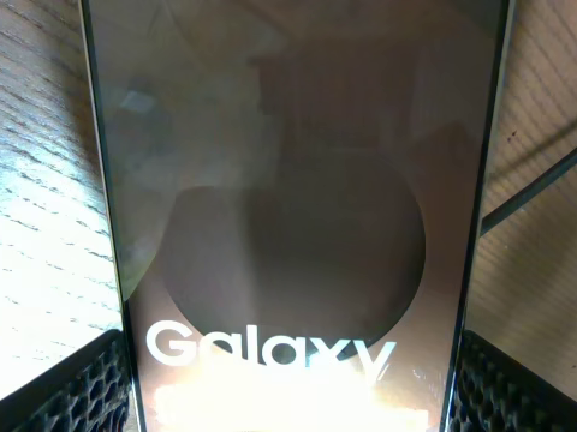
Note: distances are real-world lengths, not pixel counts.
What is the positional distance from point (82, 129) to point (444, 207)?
8.7cm

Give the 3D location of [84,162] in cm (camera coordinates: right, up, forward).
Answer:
(-5.2, 1.4, 10.0)

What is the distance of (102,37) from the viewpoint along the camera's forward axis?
3.10 inches

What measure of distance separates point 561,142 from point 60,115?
0.170 metres

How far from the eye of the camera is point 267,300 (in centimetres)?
8.4

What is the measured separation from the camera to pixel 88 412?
0.264ft

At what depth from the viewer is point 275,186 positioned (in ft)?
0.261

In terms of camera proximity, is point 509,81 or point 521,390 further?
point 509,81

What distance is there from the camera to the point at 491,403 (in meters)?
0.083

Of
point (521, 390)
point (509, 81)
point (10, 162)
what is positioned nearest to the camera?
point (521, 390)

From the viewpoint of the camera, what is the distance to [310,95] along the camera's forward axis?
0.249 ft

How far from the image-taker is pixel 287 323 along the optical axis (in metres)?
0.085

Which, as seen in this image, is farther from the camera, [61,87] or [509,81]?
[509,81]

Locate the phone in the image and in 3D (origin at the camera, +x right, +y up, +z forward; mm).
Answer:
(291,205), at (1, 2, 80)

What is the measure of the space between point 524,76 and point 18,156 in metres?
0.152

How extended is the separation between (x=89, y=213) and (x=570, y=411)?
0.376 feet

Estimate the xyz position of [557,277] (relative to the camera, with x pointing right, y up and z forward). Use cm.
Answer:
(13.5, -3.1, 19.2)

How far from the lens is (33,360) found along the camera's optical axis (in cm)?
12.3
